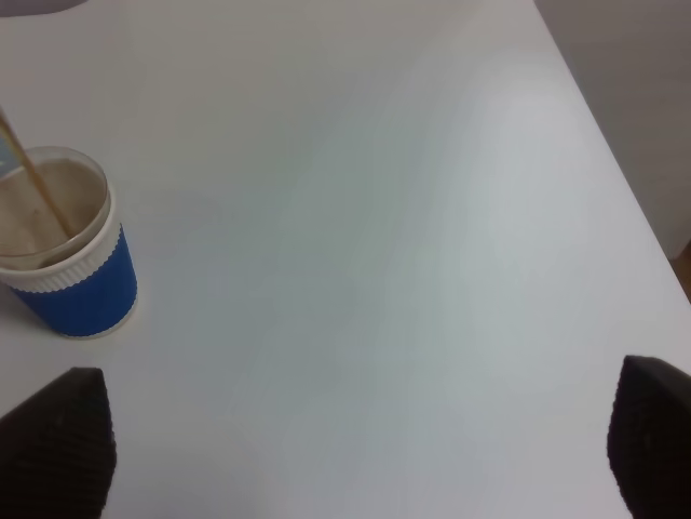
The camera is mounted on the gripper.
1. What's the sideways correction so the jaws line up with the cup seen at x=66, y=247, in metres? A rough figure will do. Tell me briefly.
For the cup seen at x=66, y=247: 0.14 meters to the left.
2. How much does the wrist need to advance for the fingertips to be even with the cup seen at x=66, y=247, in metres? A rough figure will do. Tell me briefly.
Close to 0.20 meters.
